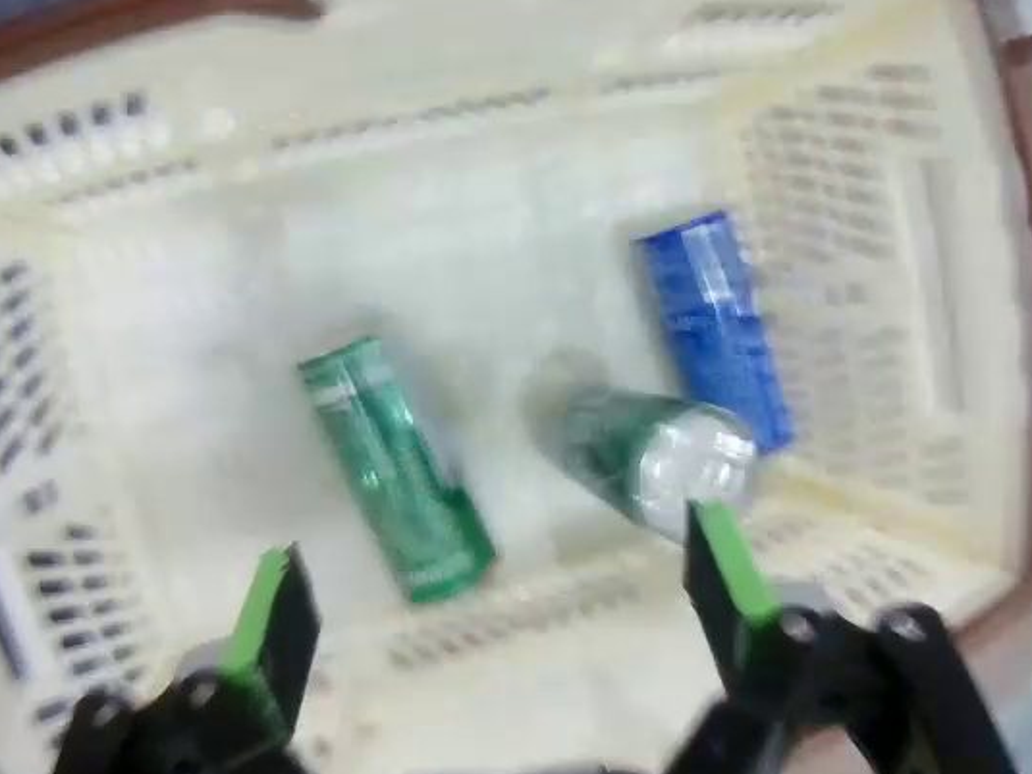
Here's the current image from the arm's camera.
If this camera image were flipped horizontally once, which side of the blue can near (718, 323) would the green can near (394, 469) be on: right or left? right
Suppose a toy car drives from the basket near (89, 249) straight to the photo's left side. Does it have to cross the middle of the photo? no
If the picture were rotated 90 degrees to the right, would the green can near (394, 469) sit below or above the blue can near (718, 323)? above
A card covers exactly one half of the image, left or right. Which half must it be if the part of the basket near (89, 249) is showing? right
